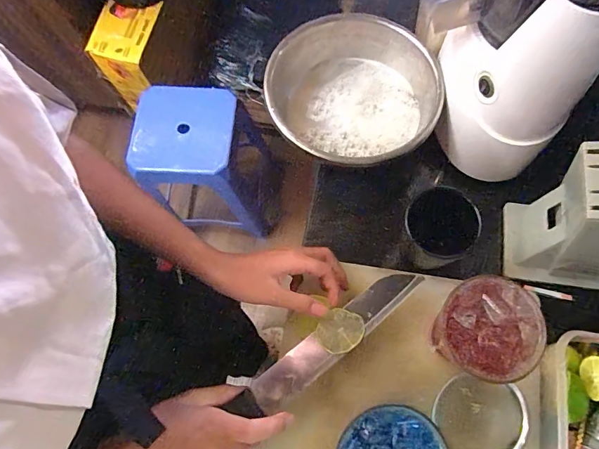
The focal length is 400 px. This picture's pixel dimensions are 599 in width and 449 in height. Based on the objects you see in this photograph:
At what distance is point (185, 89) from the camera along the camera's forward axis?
1.074 metres

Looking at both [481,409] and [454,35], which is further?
[454,35]

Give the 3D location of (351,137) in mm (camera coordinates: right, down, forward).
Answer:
(72, -114, 521)

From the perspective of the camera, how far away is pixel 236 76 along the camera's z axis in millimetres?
1361

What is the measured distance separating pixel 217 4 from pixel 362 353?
118.4cm

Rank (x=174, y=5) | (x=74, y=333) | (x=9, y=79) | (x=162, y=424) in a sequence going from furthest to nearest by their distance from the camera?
(x=174, y=5) > (x=162, y=424) > (x=74, y=333) > (x=9, y=79)

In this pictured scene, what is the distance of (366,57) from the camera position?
54.4 centimetres

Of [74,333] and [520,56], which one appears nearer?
[74,333]

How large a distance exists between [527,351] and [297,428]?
0.815 feet

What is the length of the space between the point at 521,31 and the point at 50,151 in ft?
1.274

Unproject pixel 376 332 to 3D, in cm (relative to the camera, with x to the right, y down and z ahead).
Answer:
(9.3, 12.6, 45.6)

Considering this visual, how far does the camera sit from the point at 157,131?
1083 mm

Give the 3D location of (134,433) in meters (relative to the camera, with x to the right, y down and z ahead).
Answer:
(-0.137, 0.178, 0.360)

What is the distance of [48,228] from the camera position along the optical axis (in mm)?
250

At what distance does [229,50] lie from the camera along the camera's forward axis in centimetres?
132.4

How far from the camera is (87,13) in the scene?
1145mm

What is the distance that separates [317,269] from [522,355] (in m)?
0.208

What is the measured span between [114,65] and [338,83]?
814mm

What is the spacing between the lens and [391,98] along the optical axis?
0.538 m

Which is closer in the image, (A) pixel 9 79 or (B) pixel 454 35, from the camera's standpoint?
(A) pixel 9 79

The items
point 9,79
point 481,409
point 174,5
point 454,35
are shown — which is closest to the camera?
point 9,79

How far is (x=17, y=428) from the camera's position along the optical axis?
0.248 meters

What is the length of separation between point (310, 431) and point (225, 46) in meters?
1.218
